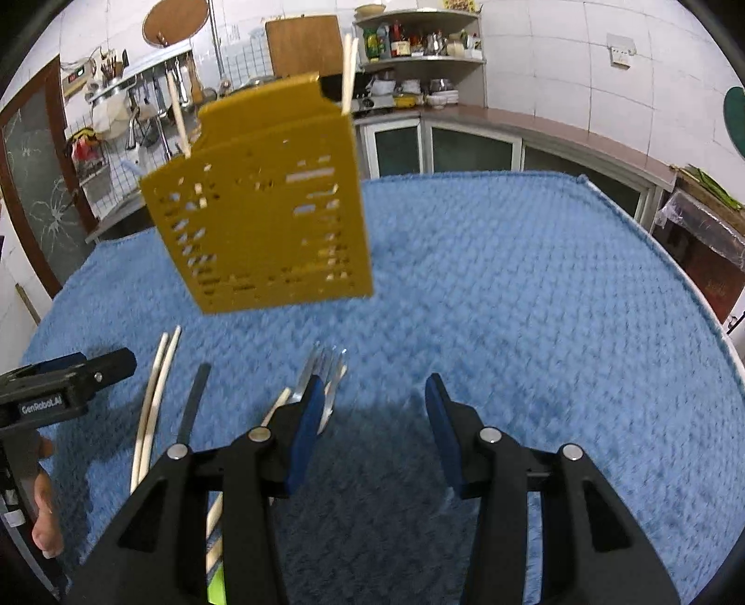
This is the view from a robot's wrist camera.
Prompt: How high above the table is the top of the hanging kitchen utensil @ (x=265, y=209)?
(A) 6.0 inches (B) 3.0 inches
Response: A

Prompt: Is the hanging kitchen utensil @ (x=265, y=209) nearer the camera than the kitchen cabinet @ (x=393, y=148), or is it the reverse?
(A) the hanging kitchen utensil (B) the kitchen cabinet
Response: A

